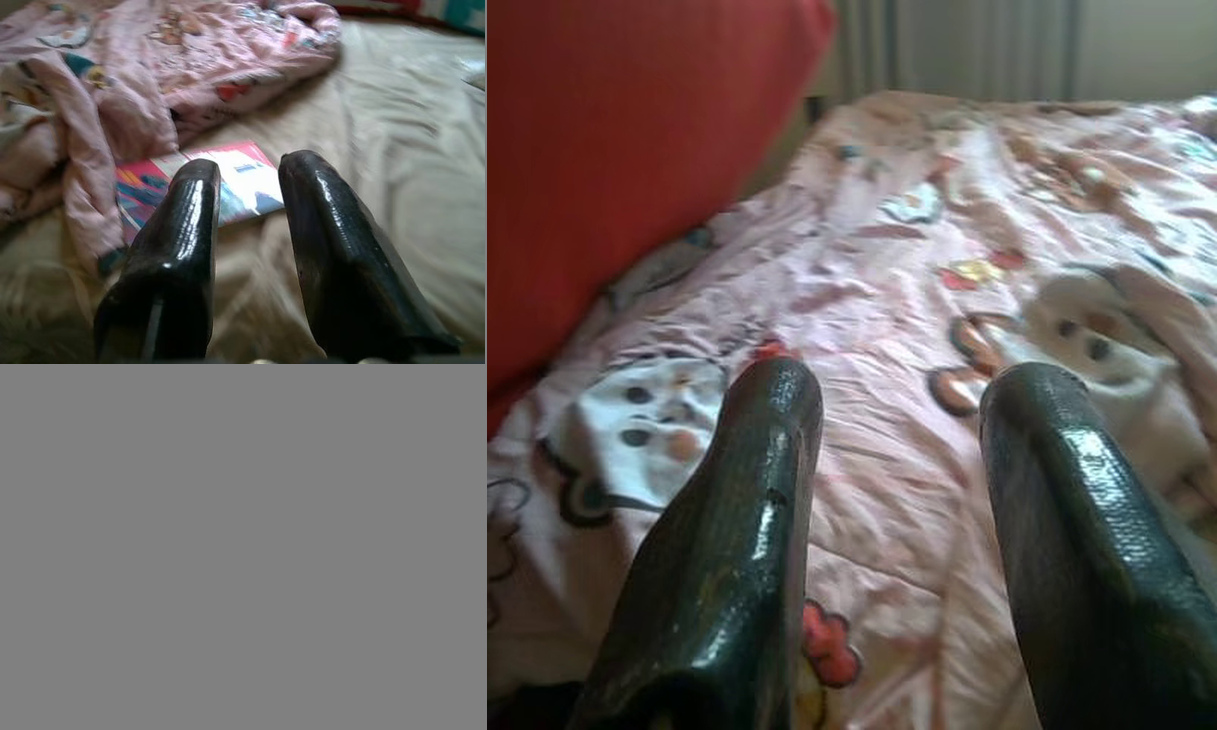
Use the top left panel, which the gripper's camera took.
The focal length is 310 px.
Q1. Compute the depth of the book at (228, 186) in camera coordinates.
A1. 15.2 inches

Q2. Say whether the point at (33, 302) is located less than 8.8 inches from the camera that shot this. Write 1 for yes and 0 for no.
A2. 0

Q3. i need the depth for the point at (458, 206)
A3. 14.4 inches

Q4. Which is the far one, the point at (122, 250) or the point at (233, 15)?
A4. The point at (233, 15)

